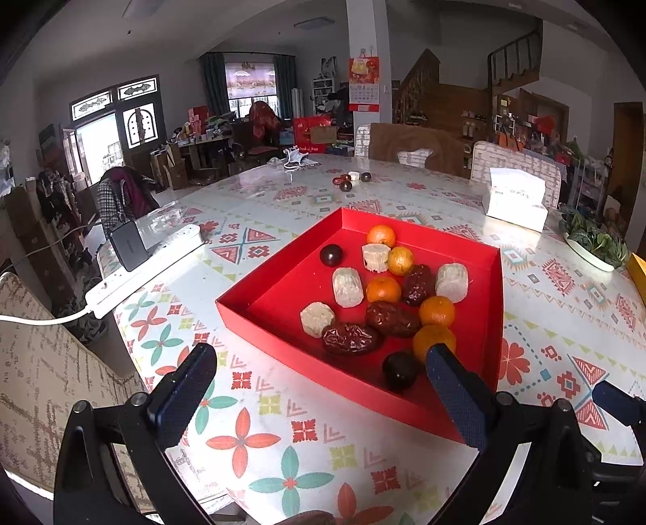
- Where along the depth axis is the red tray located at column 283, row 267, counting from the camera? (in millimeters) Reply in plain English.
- Measured from the camera, the red tray located at column 283, row 267 is 277 mm away.
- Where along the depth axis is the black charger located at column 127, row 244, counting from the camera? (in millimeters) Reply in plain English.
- Measured from the camera, the black charger located at column 127, row 244 is 256 mm away.
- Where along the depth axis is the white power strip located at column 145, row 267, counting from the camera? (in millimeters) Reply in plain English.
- Measured from the camera, the white power strip located at column 145, row 267 is 285 mm away.
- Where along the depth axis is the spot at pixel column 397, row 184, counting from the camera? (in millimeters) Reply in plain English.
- Measured from the camera, the spot at pixel column 397, row 184 is 560 mm away.
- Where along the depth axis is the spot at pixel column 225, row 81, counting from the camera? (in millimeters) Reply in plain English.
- Measured from the camera, the spot at pixel column 225, row 81 is 3887 mm away.
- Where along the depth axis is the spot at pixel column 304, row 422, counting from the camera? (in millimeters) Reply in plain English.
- Measured from the camera, the spot at pixel column 304, row 422 is 152 mm away.
